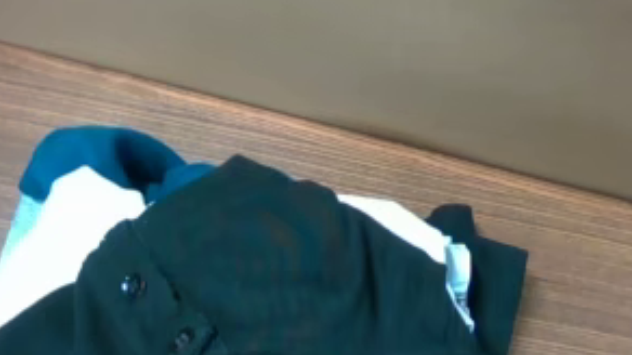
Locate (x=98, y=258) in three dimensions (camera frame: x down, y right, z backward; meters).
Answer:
(0.035, -0.094, -0.313)

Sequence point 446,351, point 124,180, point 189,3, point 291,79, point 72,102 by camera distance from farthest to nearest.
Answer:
point 72,102 → point 291,79 → point 189,3 → point 124,180 → point 446,351

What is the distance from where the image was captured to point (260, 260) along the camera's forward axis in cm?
30.6

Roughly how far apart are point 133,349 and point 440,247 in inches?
6.35

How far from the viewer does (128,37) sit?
0.469 meters

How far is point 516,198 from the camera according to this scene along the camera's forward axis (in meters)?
0.486

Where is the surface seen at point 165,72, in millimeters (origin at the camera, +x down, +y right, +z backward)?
(-73, -103, -498)

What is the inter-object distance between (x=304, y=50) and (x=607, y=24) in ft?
0.577

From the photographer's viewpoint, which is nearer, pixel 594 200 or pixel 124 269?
pixel 124 269

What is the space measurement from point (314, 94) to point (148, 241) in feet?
0.621

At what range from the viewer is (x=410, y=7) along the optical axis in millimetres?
363

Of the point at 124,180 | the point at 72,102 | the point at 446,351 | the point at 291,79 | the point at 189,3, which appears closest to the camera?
the point at 446,351

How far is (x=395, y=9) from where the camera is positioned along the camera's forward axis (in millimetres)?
366

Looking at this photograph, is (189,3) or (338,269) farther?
(189,3)

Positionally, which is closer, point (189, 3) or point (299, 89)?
point (189, 3)

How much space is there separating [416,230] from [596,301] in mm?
169

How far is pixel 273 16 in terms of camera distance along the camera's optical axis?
1.320 feet

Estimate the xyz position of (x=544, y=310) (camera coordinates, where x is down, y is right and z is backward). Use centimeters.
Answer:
(8.8, 15.1, -45.1)

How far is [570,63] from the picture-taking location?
0.367m

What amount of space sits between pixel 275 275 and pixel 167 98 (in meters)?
0.248

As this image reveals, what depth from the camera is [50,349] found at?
292mm

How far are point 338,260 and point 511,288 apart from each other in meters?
0.149

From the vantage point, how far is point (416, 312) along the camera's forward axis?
0.301 m
